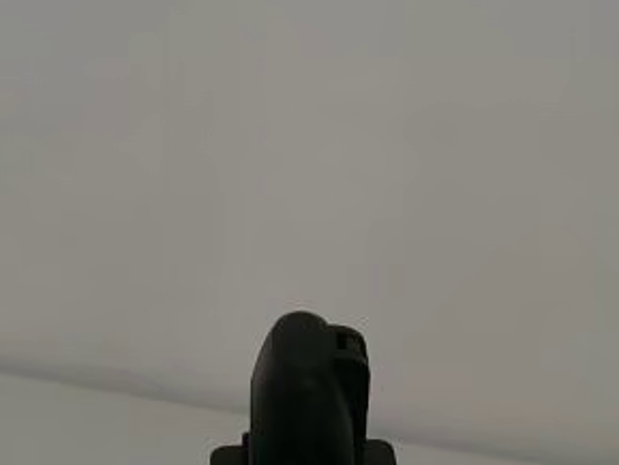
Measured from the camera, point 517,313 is 45.1 cm away.
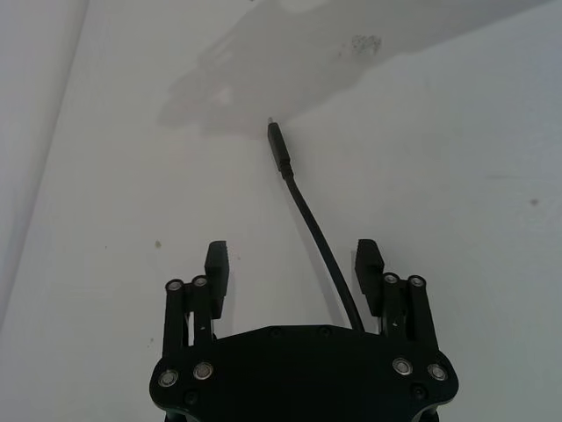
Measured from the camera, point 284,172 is 20.7 cm away.
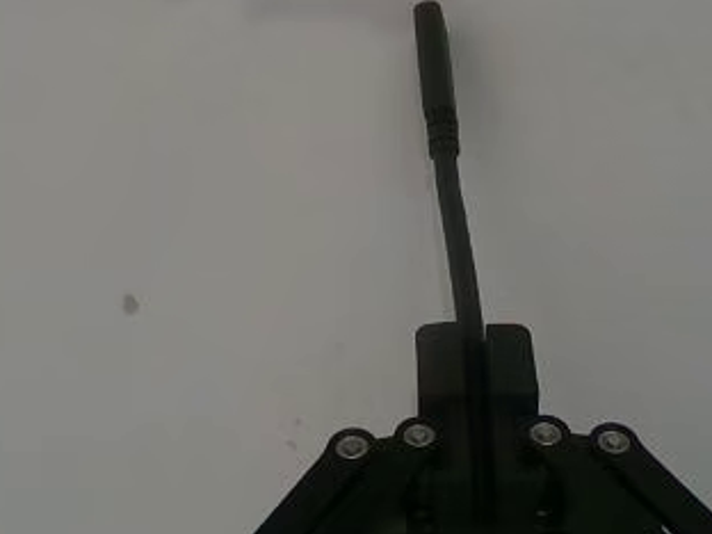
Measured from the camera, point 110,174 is 26.7 cm away.
